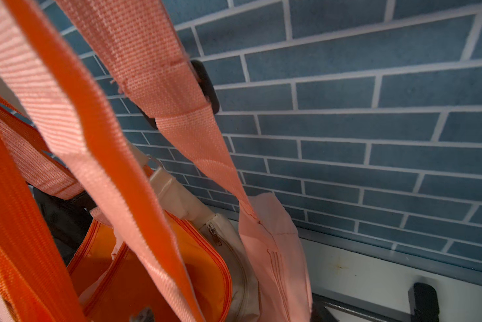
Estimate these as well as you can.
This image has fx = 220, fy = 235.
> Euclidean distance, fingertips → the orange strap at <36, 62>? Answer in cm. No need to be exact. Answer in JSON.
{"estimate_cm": 10}
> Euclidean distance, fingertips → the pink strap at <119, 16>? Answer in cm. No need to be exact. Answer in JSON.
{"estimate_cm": 12}
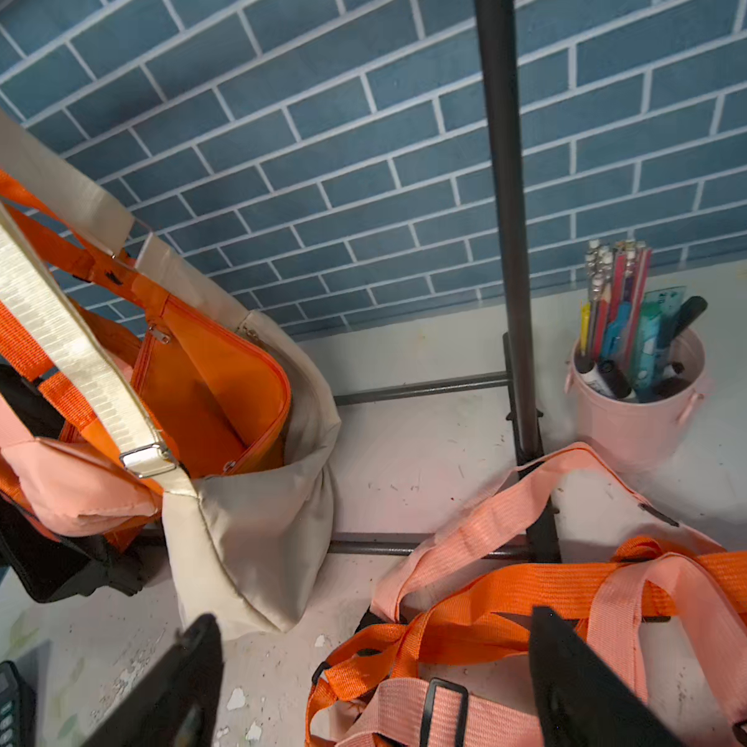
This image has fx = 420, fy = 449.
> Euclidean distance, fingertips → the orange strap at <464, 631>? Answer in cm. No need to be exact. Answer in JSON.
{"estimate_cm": 31}
